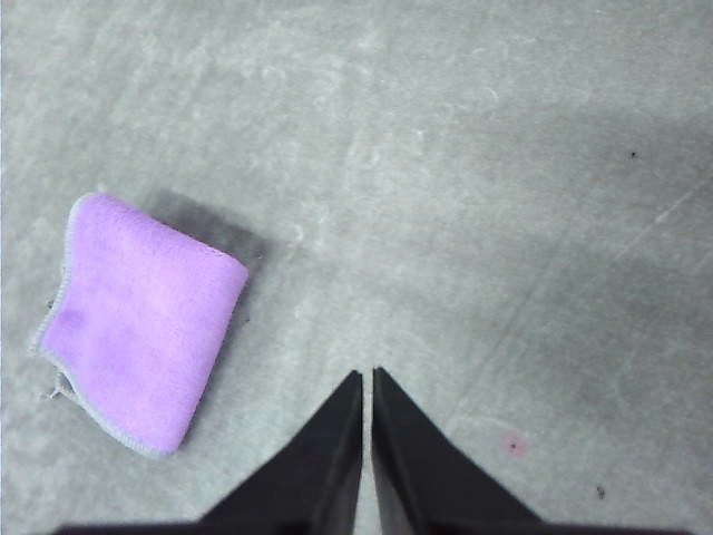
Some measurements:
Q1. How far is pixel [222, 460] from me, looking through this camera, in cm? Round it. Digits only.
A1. 27

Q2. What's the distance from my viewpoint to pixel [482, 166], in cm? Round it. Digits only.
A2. 26

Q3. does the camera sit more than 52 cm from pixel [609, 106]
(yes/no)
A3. No.

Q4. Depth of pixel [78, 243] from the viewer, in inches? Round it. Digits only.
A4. 11

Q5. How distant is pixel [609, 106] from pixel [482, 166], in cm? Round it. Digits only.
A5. 7

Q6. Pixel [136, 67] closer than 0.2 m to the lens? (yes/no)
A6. No.

